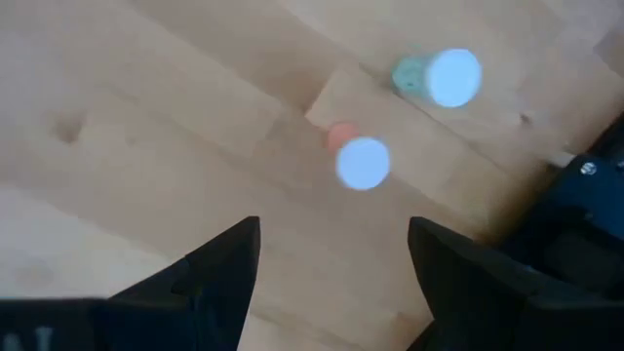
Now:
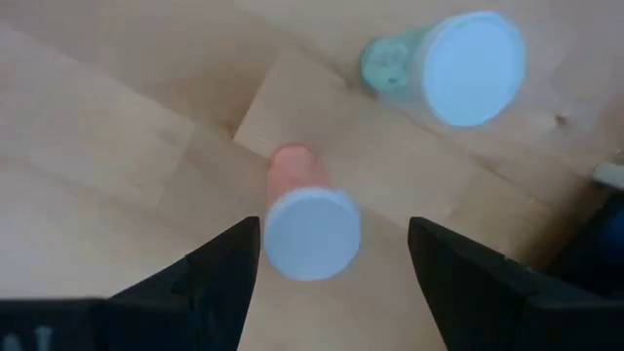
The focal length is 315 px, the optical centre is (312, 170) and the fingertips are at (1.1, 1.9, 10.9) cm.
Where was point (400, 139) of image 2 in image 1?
[413, 124]
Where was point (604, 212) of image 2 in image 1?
[554, 186]
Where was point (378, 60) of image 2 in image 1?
[402, 72]
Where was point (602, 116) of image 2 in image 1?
[554, 117]
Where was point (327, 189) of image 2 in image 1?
[372, 138]
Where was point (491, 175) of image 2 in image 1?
[476, 155]
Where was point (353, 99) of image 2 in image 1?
[383, 95]
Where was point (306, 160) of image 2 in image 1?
[352, 131]
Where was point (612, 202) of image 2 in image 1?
[560, 179]
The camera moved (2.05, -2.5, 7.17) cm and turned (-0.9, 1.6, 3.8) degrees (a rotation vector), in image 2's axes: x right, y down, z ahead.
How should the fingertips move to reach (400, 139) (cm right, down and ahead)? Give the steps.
In image 1: (413, 124)
Lens distortion: small
With the camera's turn undone = (413, 124) rotated by (0.9, -1.6, -3.8) degrees = (400, 113)
Parallax in y = 113 - 139 = -26 px
Pixels from centre = 113 - 170 = -57 px
Depth = (focal length * move down - pixels from centre * move ahead) / parallax = (315 * (-2.5) - (-57) * 7.17) / (-26) = (-787.5 - (-408.69)) / (-26) = -378.81 / (-26) = 14.6 cm
Right of the camera = (x - centre x) * depth / focal length = (400 - 312) * 14.6 / 315 = 4.1 cm
Down from the camera = (y - centre y) * depth / focal length = (139 - 170) * 14.6 / 315 = -1.4 cm
Offset = (right, down, depth) - fingertips = (4.1, -1.4, 14.6) - (1.1, 1.9, 10.9) = (3.0, -3.3, 3.7) cm
Between the fingers? no
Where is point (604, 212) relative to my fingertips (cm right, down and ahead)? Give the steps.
In image 1: (554, 186)
Lens distortion: small
With the camera's turn undone = (554, 186) rotated by (0.9, -1.6, -3.8) degrees = (541, 165)
Parallax in x = 541 - 604 = -63 px
Pixels from centre = 541 - 312 = 229 px
Depth = (focal length * move right - pixels from centre * move ahead) / parallax = (315 * 2.05 - 229 * 7.17) / (-63) = (645.75 - 1641.93) / (-63) = -996.18 / (-63) = 15.8 cm
Right of the camera ~ 14.9 cm
Down from the camera ~ 2.1 cm
Offset = (right, down, depth) - fingertips = (14.9, 2.1, 15.8) - (1.1, 1.9, 10.9) = (13.8, 0.2, 4.9) cm
Between the fingers? no
